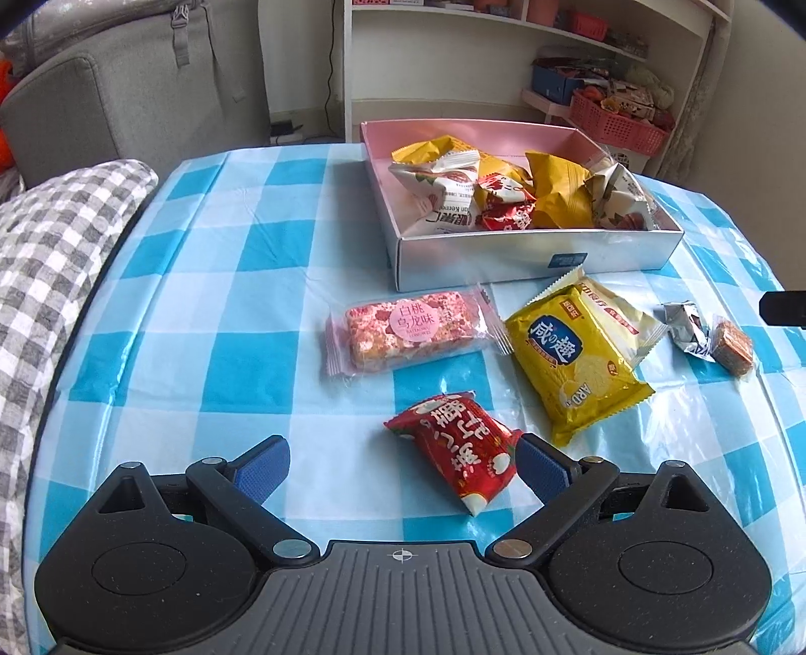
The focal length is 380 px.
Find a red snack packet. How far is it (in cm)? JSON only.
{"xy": [461, 451], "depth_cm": 16.6}
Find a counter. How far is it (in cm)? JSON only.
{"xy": [212, 323], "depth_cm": 22.7}
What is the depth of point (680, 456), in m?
0.186
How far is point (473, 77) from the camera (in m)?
1.044
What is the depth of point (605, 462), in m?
0.090
